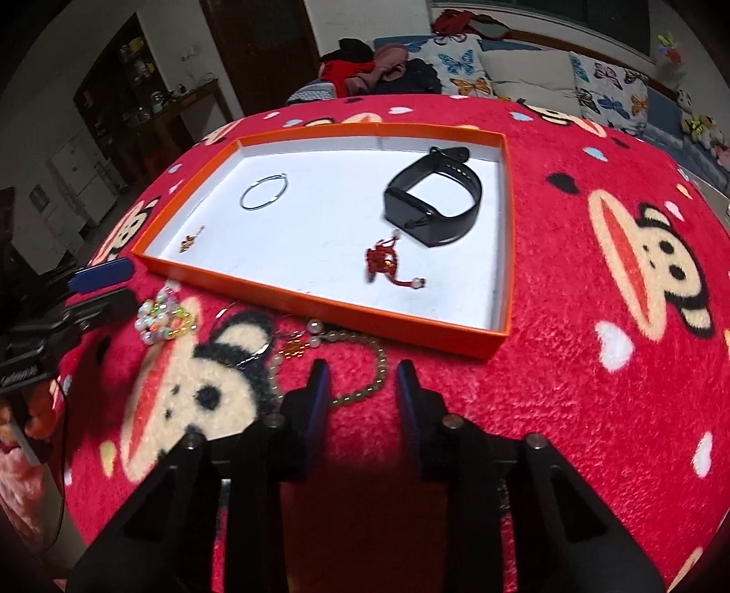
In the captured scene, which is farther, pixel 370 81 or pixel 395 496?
pixel 370 81

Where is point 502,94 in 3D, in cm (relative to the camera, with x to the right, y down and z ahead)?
(73.8, -109.9, 108.4)

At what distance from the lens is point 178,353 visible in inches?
6.19

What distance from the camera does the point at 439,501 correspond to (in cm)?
9.2

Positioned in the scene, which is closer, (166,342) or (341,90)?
(166,342)

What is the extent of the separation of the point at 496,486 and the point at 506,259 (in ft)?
0.38

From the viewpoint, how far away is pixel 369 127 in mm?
229

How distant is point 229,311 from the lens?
0.17 metres

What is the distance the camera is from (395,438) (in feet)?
0.37

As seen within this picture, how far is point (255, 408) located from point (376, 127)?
24.7 centimetres

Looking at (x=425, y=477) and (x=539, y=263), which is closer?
(x=425, y=477)

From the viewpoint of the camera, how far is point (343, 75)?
104.8 centimetres

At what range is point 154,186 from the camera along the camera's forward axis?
375 millimetres

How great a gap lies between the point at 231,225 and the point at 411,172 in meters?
0.16

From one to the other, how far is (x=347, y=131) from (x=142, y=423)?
303 mm

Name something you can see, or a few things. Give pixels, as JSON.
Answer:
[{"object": "brown bead bracelet", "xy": [381, 361]}]

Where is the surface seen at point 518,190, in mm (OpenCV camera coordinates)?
(124, -87, 191)

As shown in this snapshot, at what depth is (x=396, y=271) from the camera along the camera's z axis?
157mm
